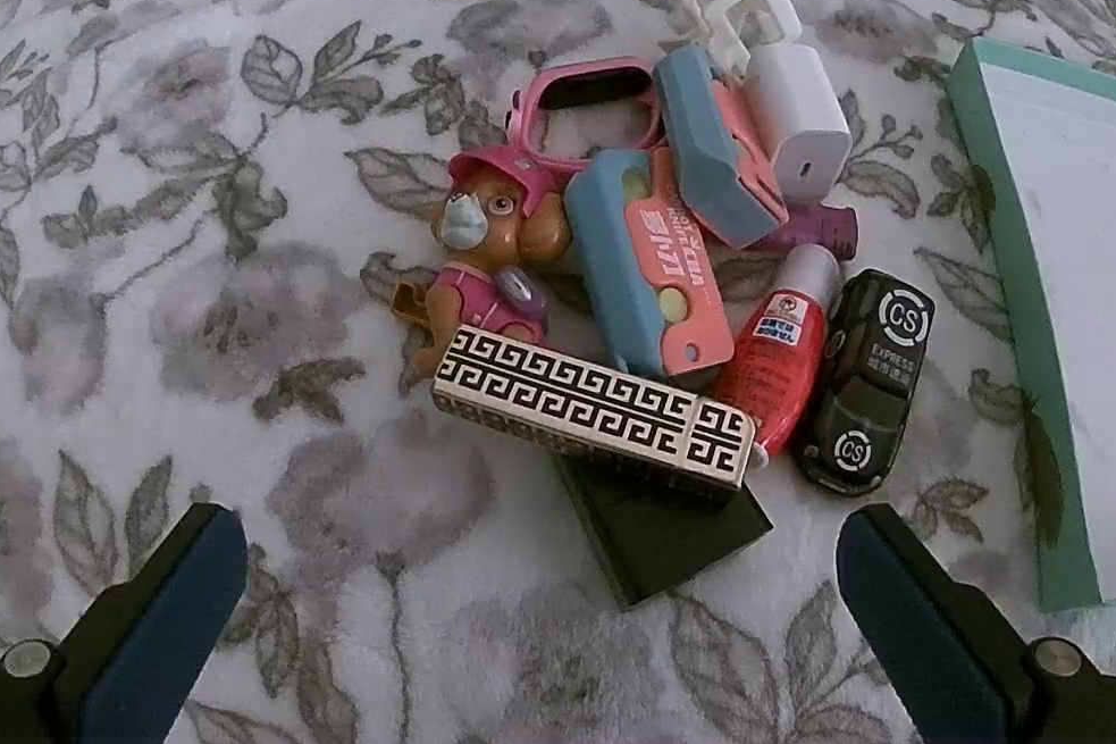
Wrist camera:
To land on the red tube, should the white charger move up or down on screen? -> down
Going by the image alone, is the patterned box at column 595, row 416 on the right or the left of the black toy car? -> left
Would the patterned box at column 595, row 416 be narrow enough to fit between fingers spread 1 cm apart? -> nope
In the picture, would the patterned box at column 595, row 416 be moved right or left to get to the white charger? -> right
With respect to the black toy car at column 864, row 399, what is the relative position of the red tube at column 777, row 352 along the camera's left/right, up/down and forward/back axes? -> left 2.5 cm, up 1.3 cm and forward 0.8 cm
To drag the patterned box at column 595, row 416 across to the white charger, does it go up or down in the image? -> up
